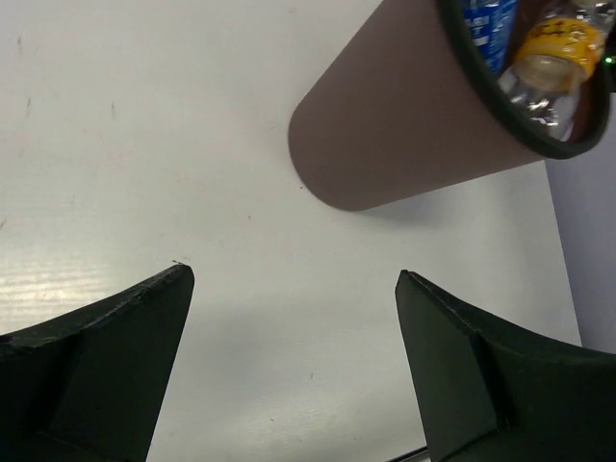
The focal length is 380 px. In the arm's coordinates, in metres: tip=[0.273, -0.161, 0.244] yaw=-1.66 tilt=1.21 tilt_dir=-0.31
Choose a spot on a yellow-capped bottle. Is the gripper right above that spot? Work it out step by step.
Yellow-capped bottle: at (559, 55)
Spot straight below the gripper: (171, 309)
Error right in the image ≈ 0.210 m
Error up in the image ≈ 0.181 m
Image right, in the arm's axes = (cos(yaw), sin(yaw)) = (cos(-1.66), sin(-1.66)) = (-0.089, -0.996)
Image up, in the arm's axes = (-sin(yaw), cos(yaw)) = (0.996, -0.089)
Move = error right · image right + error up · image up = 0.210 · (-0.089, -0.996) + 0.181 · (0.996, -0.089) = (0.162, -0.225) m
New position = tip + move = (0.273, -0.161) + (0.162, -0.225) = (0.435, -0.386) m
Distance to move = √(0.162² + (-0.225)²) = 0.277 m
Lined up (within 0.02 m)? 0.277 ≥ 0.02, so no
